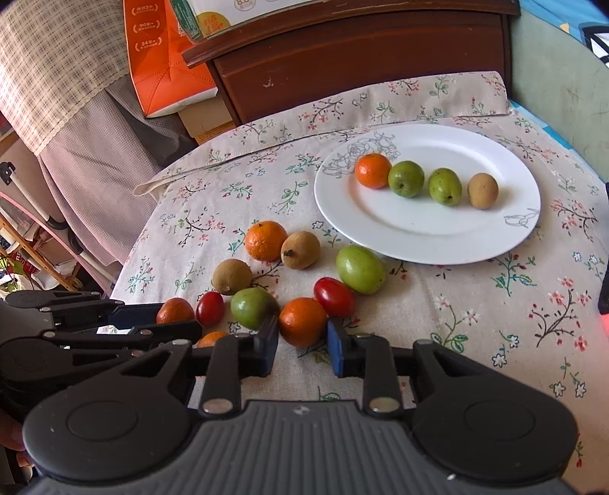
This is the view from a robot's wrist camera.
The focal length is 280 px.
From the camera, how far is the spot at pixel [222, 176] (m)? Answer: around 0.35 m
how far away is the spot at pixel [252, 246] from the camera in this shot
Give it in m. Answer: around 0.22 m
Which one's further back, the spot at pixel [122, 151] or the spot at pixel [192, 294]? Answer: the spot at pixel [122, 151]
